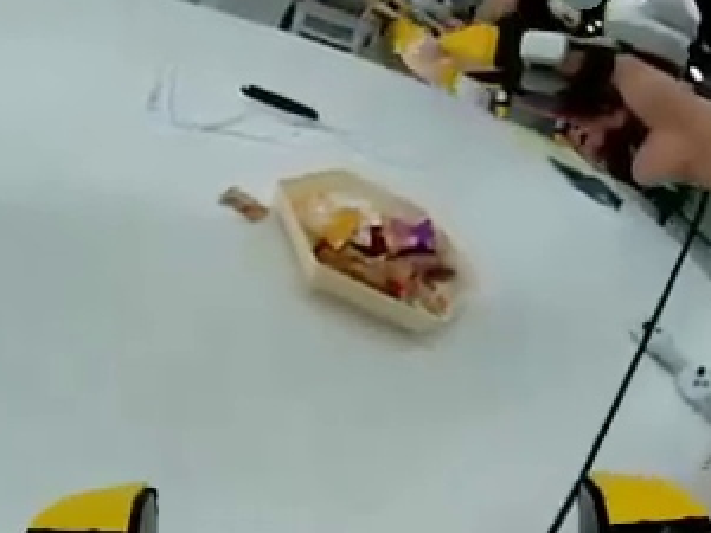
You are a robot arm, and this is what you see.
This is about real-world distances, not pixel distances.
Measure point (29,458) to point (105,129), straight line. No need to be exact.
=> roughly 35 cm
Seen from the camera, which is farther off, point (432,432) or point (382,95)?
=> point (382,95)
Let me check the distance from point (302,240) to point (432,432). No need to be exact.
=> roughly 19 cm
